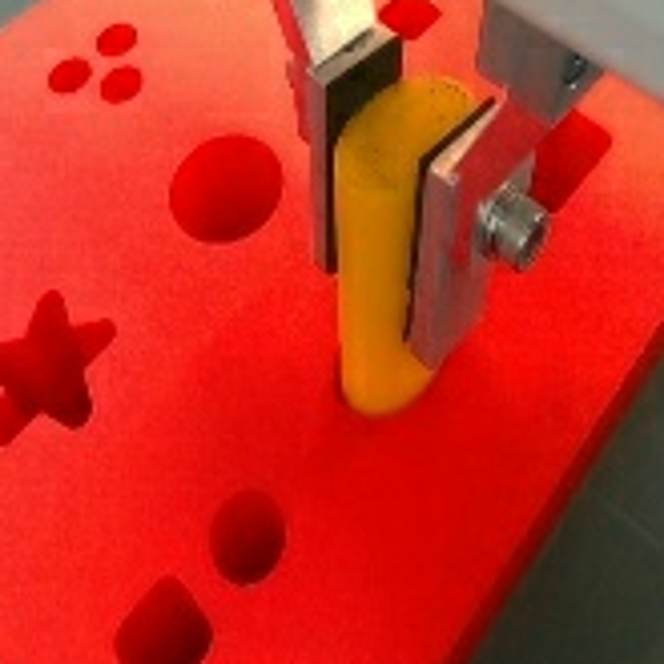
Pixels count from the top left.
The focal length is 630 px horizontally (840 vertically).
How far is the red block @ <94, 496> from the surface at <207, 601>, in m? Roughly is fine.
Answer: ~0.04 m.
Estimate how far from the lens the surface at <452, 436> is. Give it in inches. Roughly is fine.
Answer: ~6 in.
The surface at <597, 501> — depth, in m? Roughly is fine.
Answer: ~0.20 m.
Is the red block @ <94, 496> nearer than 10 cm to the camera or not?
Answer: No.
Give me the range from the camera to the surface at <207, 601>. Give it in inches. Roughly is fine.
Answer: ~5 in.
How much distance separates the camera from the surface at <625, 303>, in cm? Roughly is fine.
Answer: ~17 cm.
